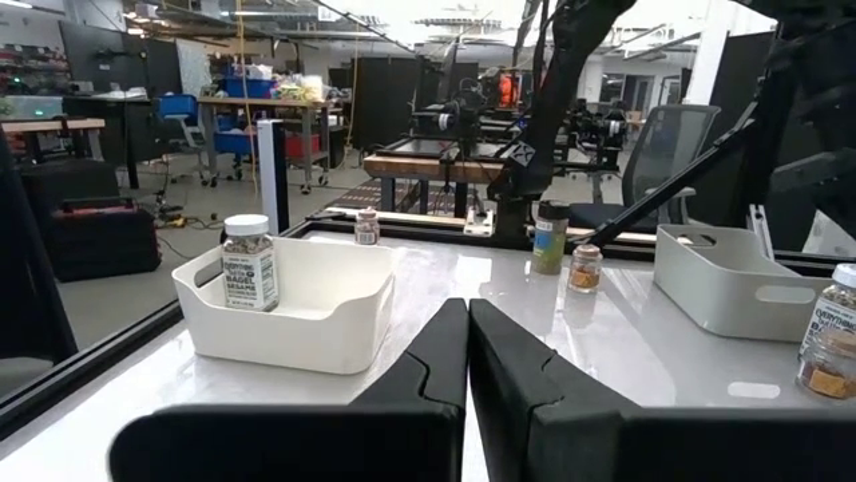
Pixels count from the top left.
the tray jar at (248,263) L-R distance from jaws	17cm to the left
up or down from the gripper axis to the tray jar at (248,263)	down
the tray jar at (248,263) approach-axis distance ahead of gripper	25cm
